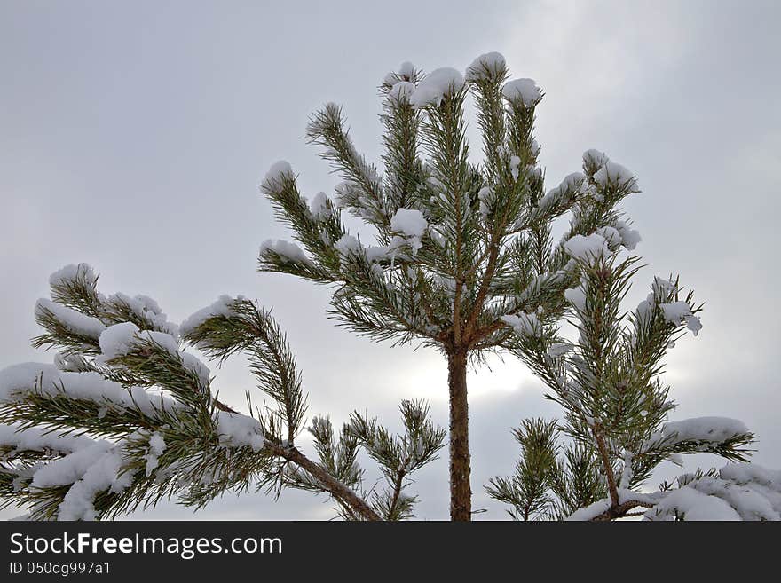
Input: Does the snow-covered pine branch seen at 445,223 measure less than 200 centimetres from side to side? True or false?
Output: true
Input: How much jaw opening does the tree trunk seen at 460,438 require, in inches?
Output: Roughly 1.2 inches.
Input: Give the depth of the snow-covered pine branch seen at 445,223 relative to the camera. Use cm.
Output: 117.2 centimetres.
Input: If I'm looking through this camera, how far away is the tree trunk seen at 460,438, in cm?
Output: Estimated at 122.7 centimetres.
